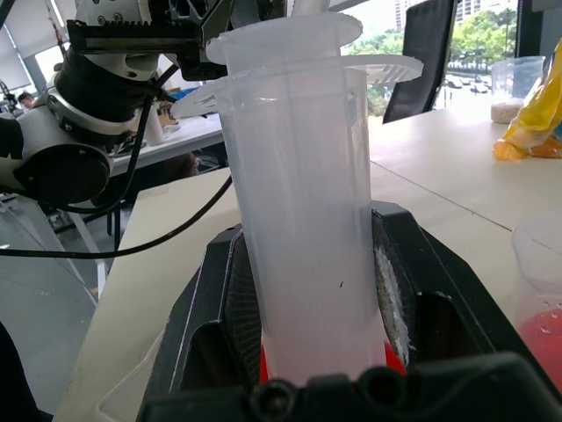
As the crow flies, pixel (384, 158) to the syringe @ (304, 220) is 50 cm.
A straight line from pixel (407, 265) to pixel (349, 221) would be 2 cm long.
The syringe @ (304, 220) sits 8 cm from the camera.
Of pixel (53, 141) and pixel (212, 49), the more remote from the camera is pixel (53, 141).
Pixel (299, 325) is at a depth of 8 cm.
